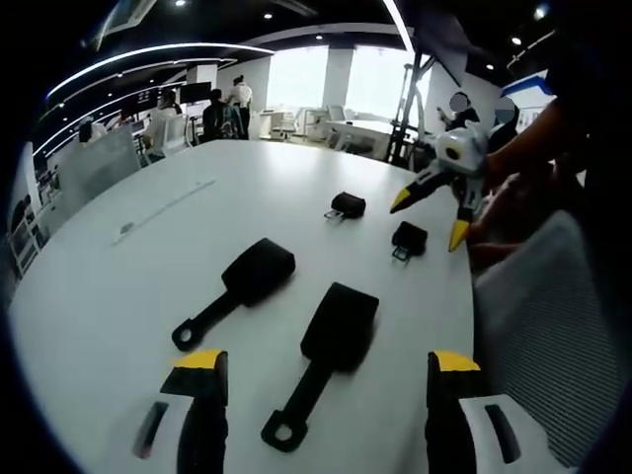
Out of point 307,105 and point 278,247, which one is the farther away?
=> Point 307,105.
When you look at this photo, can you tell me which of the two, point 385,361 or point 366,125, is positioned farther away from the camera that took it?
=> Point 366,125.
Estimate the camera's range to point 157,323. [meters] No need to be exact.
=> Approx. 0.16 m.
